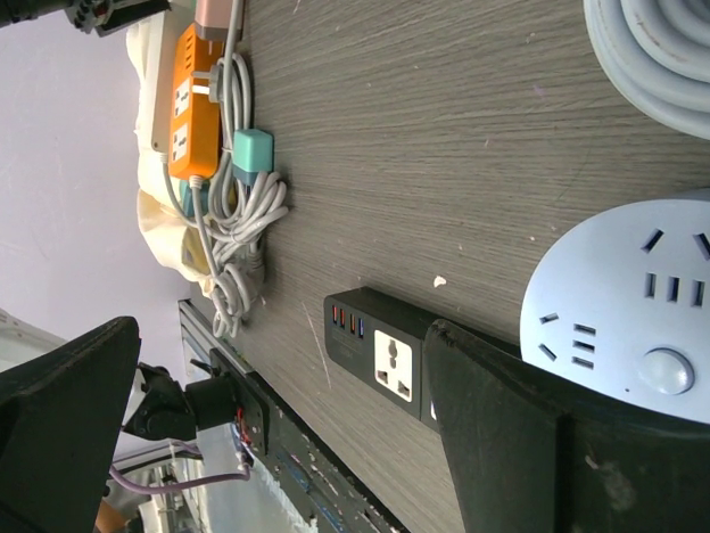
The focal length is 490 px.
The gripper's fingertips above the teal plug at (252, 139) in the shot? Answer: No
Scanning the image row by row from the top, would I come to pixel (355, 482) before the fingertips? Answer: No
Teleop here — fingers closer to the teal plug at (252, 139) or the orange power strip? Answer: The teal plug
